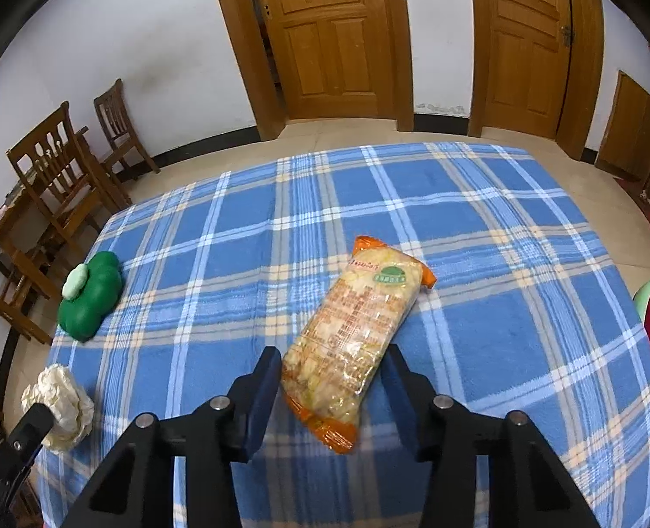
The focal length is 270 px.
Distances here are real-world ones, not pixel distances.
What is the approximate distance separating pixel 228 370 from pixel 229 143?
1917 mm

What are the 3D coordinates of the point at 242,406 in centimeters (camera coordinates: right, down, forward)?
(-2.7, 4.5, 7.4)

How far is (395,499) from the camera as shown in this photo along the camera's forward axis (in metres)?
0.079

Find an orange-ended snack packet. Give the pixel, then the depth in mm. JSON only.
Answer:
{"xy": [355, 331], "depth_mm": 117}

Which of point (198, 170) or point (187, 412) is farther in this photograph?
point (198, 170)

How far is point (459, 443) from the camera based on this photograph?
5.3cm

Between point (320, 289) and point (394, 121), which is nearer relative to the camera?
point (320, 289)

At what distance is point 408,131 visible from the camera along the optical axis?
56.78 inches

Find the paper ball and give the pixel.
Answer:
[55,400]

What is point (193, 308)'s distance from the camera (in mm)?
163

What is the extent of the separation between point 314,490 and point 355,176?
0.227 metres

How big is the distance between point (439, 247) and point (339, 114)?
184.1 cm

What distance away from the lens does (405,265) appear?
0.134m

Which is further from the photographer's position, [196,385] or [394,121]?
[394,121]

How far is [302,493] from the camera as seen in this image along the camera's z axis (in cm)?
8.6

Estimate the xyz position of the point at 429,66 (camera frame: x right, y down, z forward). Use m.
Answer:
(0.561, -1.108, 1.087)

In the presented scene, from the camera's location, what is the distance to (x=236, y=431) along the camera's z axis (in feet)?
0.211

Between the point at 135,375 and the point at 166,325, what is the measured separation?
44mm

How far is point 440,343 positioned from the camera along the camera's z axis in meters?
0.122
